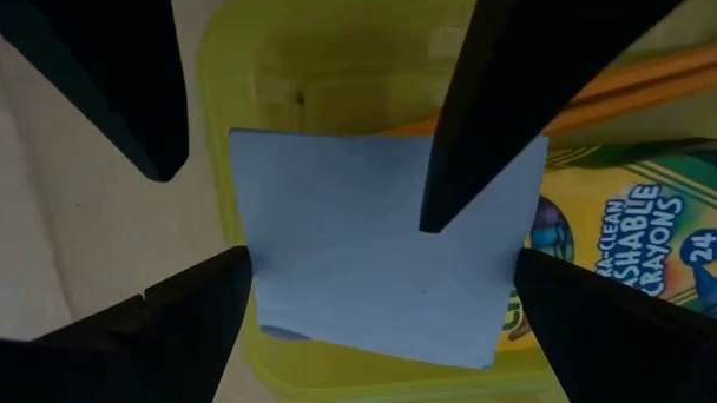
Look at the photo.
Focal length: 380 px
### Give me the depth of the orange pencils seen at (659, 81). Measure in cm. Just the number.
14.3

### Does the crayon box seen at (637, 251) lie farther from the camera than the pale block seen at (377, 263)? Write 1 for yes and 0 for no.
1

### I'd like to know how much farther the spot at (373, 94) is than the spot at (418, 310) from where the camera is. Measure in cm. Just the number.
3.3

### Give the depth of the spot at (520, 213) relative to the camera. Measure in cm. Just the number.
10.2

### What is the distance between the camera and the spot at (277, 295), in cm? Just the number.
11.0

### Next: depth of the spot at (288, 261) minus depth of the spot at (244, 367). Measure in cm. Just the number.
-7.3

